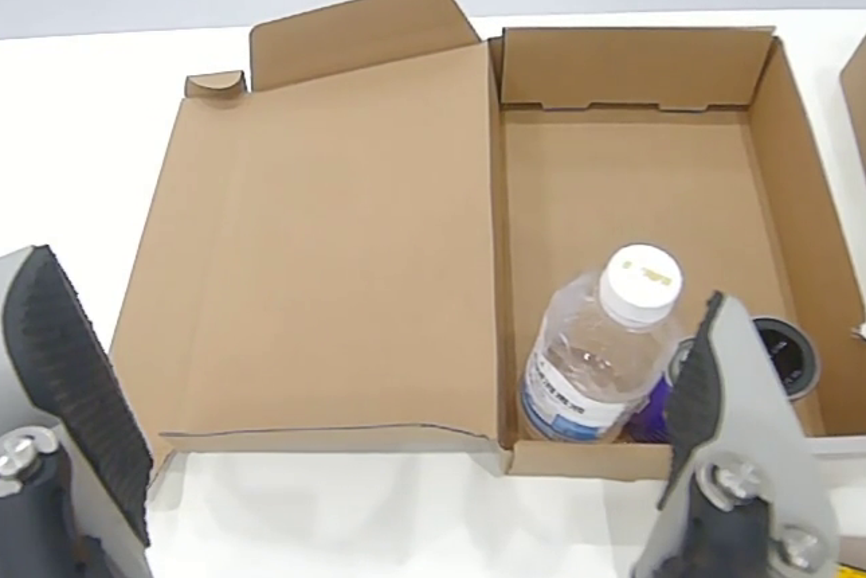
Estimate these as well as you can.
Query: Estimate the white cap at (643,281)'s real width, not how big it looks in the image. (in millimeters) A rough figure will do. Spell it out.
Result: thirty millimetres
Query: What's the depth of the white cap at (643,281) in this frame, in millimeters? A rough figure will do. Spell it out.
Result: two hundred sixty-one millimetres
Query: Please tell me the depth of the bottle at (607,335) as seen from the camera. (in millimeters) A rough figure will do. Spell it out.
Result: two hundred eighty-five millimetres
